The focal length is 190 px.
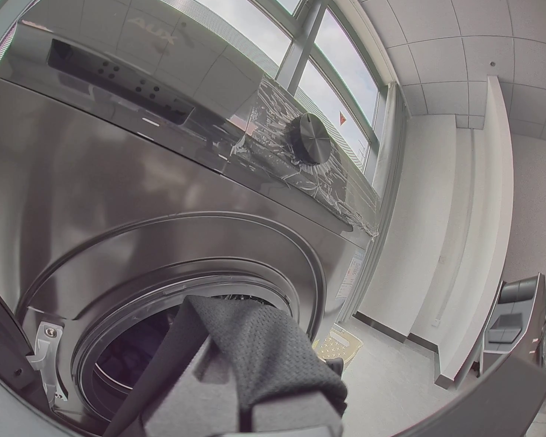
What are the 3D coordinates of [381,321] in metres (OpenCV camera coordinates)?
(1.276, 1.175, 1.981)

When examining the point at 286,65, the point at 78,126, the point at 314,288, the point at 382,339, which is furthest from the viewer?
the point at 382,339

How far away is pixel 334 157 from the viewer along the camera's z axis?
0.26m

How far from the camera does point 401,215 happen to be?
2.13 metres

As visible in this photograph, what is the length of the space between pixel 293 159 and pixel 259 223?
76 millimetres

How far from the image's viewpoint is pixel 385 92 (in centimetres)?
204.2

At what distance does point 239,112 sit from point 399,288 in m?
2.49

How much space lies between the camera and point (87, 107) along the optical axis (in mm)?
79

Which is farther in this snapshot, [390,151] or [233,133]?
[390,151]

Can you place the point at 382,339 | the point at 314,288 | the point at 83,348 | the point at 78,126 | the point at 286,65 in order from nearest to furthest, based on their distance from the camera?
the point at 78,126 → the point at 83,348 → the point at 314,288 → the point at 286,65 → the point at 382,339

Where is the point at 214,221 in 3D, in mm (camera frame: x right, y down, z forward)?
(-53, 3, 171)

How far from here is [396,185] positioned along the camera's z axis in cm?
215.8

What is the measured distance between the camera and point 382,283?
209.5 cm

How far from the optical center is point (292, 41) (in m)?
1.08

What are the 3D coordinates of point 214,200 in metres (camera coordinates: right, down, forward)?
(-0.050, -0.015, 0.159)

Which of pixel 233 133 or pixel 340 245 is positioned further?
pixel 340 245

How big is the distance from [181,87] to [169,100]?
0.043 feet

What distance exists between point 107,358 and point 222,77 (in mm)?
524

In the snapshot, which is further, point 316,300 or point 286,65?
point 286,65

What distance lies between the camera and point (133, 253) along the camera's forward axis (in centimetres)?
13.0

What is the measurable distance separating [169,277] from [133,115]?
138mm

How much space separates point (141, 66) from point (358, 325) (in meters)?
2.64

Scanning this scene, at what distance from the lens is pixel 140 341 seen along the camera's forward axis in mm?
297
